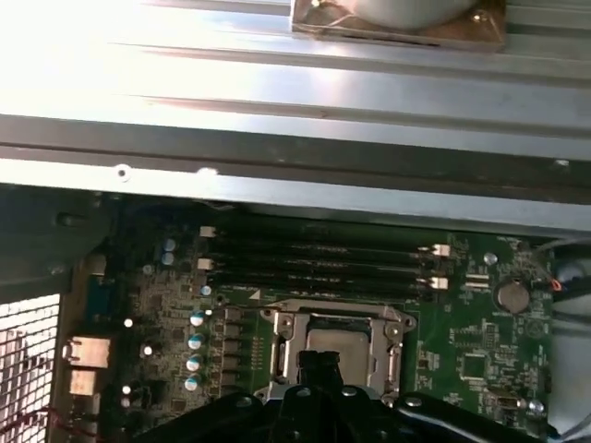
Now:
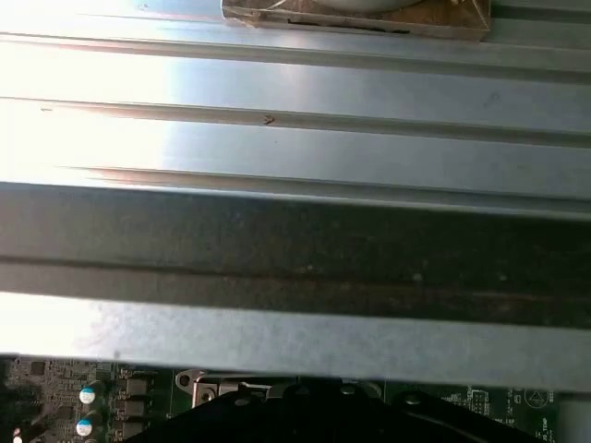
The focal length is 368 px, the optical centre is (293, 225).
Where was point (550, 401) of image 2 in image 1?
[546, 332]
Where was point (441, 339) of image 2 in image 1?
[488, 203]
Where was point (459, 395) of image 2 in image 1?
[476, 327]
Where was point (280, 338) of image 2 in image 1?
[423, 201]
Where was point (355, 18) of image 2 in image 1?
[396, 34]
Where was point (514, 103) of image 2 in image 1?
[523, 103]
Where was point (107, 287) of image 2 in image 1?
[352, 180]
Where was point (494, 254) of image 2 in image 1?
[510, 169]
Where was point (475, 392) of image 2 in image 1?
[488, 325]
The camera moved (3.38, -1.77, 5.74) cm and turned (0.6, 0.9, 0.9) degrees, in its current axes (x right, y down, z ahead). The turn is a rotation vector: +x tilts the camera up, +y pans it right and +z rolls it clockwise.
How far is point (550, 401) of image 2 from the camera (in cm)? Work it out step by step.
Same point in image 1: (546, 332)
Lens distortion: small
Corrected for the turn = (546, 332) rotated by (-0.6, -0.9, -0.9) degrees = (540, 331)
Shift in y = 331 - 401 = -70 px
Pixels from centre = 331 - 225 = 106 px
Depth = (focal length × move down - pixels from centre × move ahead) / shift = (368 × (-1.77) - 106 × 5.74) / (-70) = (-651.36 - 608.44) / (-70) = -1259.8 / (-70) = 18.0 cm
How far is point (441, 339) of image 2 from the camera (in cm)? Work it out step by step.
Same point in image 1: (488, 203)
Lens distortion: small
Corrected for the turn = (488, 203) rotated by (-0.6, -0.9, -0.9) degrees = (480, 204)
Shift in y = 204 - 339 = -135 px
Pixels from centre = 204 - 225 = -21 px
Depth = (focal length × move down - pixels from centre × move ahead) / shift = (368 × (-1.77) - (-21) × 5.74) / (-135) = (-651.36 - (-120.54)) / (-135) = -530.82 / (-135) = 3.9 cm
